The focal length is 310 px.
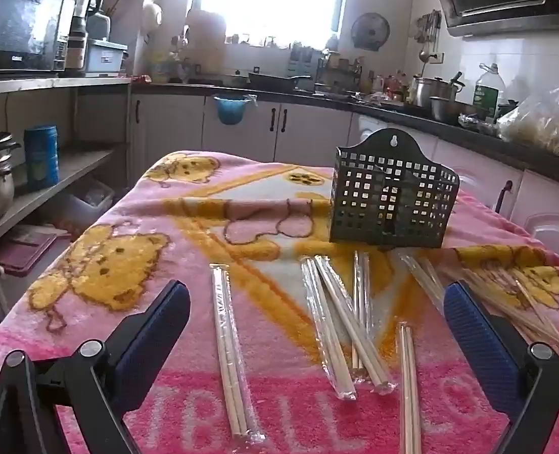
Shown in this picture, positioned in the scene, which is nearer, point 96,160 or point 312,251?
point 312,251

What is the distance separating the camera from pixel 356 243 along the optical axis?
41.9 centimetres

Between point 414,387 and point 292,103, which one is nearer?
point 414,387

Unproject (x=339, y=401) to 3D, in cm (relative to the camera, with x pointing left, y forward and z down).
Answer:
(-3.9, 19.5, 12.6)

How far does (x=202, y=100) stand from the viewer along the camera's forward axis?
1519 mm

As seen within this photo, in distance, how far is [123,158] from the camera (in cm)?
152.5

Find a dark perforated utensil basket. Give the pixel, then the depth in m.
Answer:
(394, 194), 0.397 m

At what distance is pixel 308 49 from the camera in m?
1.947

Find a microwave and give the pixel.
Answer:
(20, 22)

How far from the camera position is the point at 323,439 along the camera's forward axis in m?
0.165

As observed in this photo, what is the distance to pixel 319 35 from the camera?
6.419ft

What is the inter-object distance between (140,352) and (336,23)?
2.431 metres

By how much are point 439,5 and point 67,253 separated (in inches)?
92.06

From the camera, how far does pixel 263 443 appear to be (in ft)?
0.525

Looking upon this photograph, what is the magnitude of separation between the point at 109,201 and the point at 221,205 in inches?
39.79

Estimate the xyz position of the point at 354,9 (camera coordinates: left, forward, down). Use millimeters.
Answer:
(-509, 1835, -1587)

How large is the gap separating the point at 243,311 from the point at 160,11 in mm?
2112

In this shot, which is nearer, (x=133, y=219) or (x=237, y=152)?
(x=133, y=219)

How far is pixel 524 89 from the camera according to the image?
0.978 m
